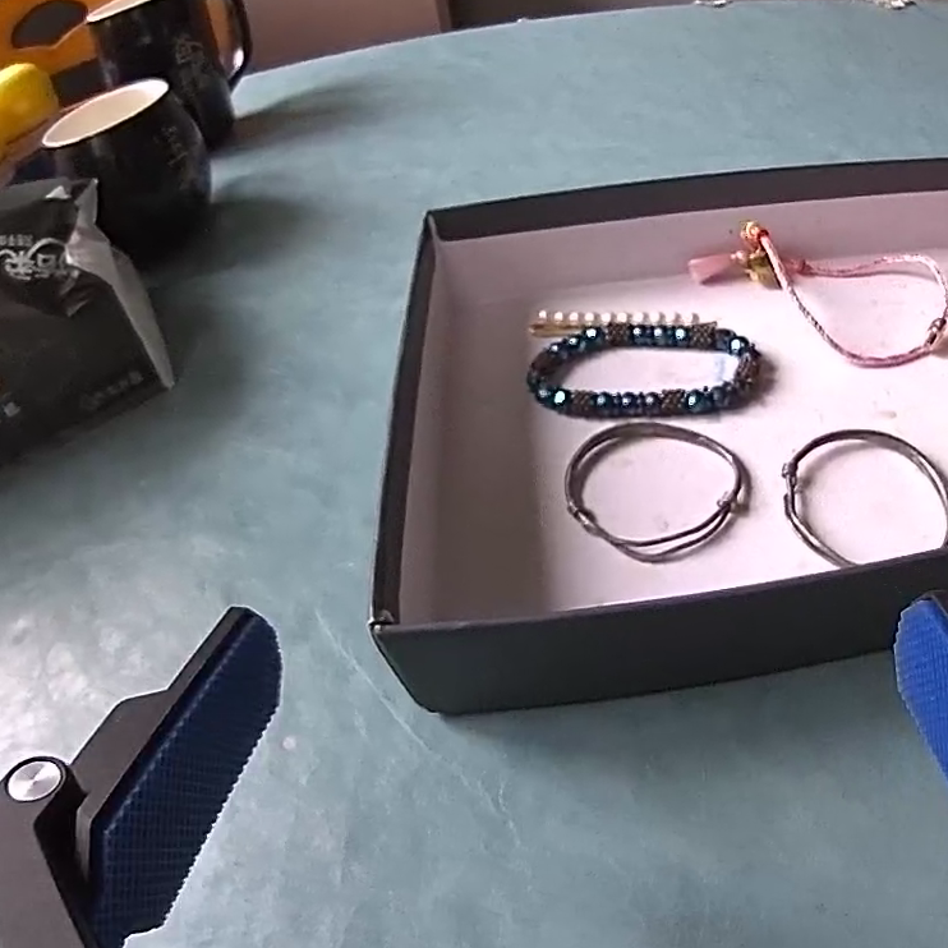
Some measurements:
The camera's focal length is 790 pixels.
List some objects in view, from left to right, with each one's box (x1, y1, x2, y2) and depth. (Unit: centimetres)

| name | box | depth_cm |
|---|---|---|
| black mug | [42, 79, 212, 262] | 31.6 |
| blue beaded bracelet | [526, 322, 761, 419] | 23.7 |

